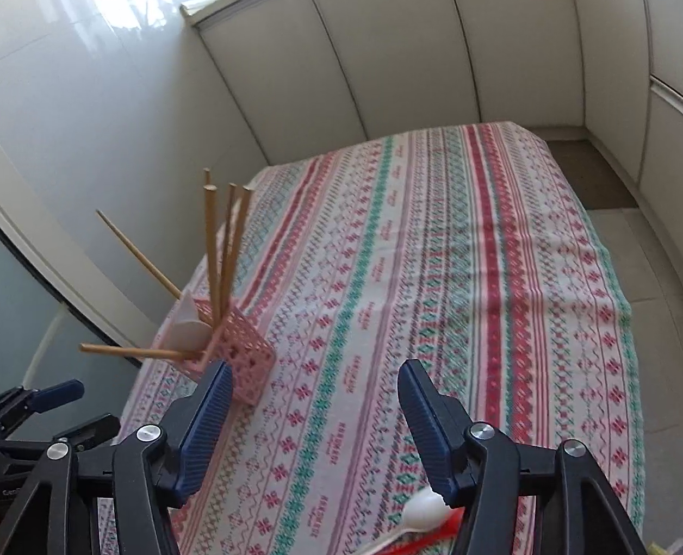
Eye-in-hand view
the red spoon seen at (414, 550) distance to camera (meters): 0.196
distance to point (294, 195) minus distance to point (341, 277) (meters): 0.166
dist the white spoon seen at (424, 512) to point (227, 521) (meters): 0.189
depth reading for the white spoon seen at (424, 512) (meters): 0.206
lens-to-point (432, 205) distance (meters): 0.459
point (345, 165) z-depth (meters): 0.610
